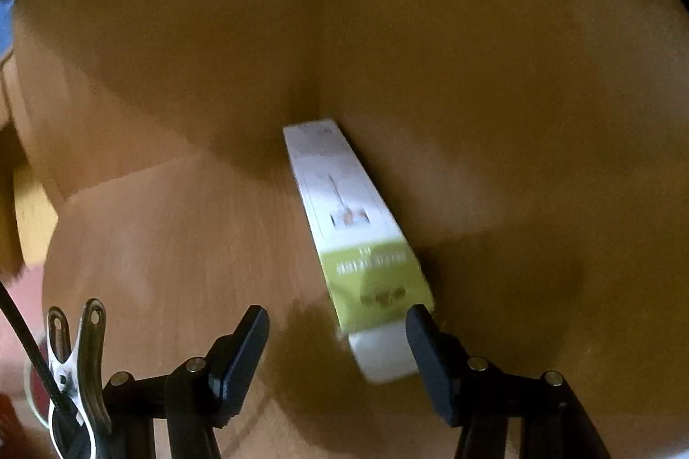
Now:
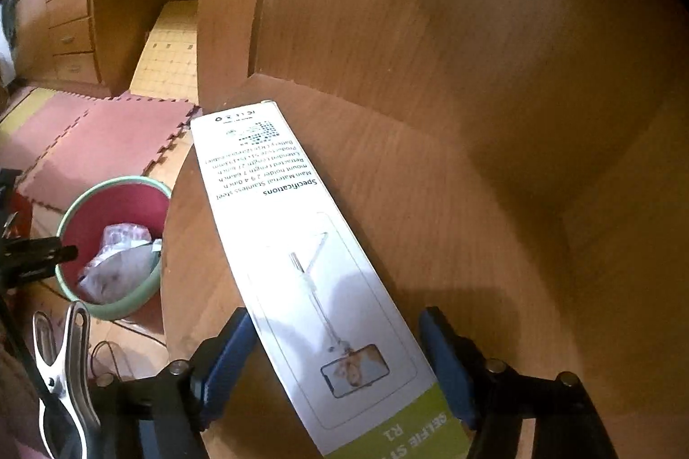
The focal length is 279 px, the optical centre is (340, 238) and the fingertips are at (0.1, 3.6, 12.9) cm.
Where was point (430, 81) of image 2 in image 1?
[146, 123]
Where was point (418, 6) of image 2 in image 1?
[107, 89]
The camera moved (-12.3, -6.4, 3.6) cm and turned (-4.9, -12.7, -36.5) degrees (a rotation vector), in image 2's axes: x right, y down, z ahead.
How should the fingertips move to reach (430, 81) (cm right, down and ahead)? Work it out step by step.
In image 1: (146, 123)
Lens distortion: too large to triangulate
Depth ≈ 23.4 cm
Right of the camera ≈ 8.9 cm
Down from the camera ≈ -15.6 cm
Offset = (right, down, depth) − fingertips = (8.9, -15.6, 23.4) − (0.1, 3.6, 12.9) = (8.8, -19.2, 10.5) cm
Would closing now pinch that exact spot? no
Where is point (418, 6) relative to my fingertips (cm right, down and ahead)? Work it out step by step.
In image 1: (107, 89)
Lens distortion: too large to triangulate
Depth ≈ 17.7 cm
Right of the camera ≈ 6.9 cm
Down from the camera ≈ -20.8 cm
Offset = (right, down, depth) − fingertips = (6.9, -20.8, 17.7) − (0.1, 3.6, 12.9) = (6.8, -24.4, 4.8) cm
Would closing now pinch that exact spot? no
